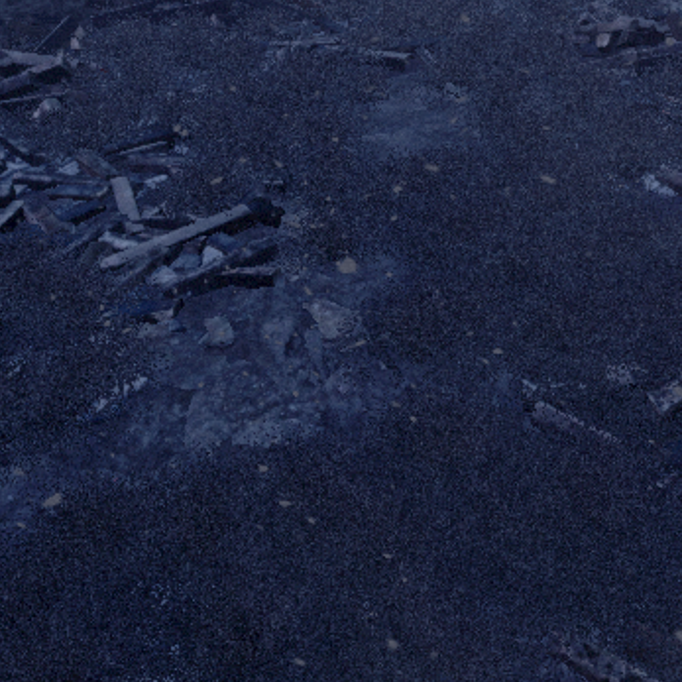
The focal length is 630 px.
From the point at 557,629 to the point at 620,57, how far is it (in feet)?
26.7

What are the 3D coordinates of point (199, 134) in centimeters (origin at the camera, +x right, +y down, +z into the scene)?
(-173, -259, 822)

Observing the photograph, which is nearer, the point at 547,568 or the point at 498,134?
the point at 547,568

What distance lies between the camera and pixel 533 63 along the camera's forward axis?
8879 mm

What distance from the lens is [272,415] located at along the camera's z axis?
194 inches

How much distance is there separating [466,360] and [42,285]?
3.96 metres

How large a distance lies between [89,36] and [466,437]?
37.2ft

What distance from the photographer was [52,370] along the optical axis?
5.29m

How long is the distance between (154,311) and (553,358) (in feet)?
11.5

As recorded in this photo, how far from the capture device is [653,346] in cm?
438

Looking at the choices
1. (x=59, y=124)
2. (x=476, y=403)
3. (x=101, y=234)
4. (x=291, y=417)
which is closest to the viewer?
(x=476, y=403)

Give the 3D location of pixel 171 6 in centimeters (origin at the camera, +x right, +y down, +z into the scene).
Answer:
(-300, -607, 1199)

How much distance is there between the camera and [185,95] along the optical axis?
29.3ft

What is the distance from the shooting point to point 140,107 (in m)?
9.46

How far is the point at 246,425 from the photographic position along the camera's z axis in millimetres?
4858

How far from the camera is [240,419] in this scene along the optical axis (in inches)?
196

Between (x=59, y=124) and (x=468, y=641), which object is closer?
(x=468, y=641)

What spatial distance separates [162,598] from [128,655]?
0.36 m

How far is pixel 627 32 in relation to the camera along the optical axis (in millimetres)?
8446

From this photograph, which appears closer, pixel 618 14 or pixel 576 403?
pixel 576 403

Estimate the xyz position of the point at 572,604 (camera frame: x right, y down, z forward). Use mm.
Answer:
(1221, 1379, 3146)

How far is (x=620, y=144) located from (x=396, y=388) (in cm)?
416

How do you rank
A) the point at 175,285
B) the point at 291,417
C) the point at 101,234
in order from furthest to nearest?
the point at 101,234 → the point at 175,285 → the point at 291,417
